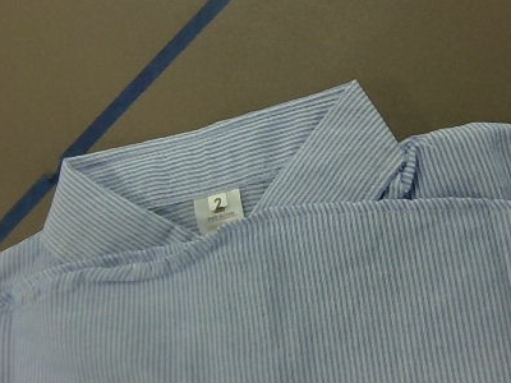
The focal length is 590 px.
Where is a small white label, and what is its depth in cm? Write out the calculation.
Location: (219, 210)
Endpoints: (195, 217), (241, 205)
Size in pixels = sqrt((241 - 195)^2 + (217 - 205)^2) = 48 px
Physical size ≈ 2.4 cm
Depth = focal length * physical size / size in pixels = 590 * 2.4 / 48 = 29.5 cm
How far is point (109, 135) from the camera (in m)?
0.325
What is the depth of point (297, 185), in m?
0.291
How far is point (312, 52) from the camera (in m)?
0.316
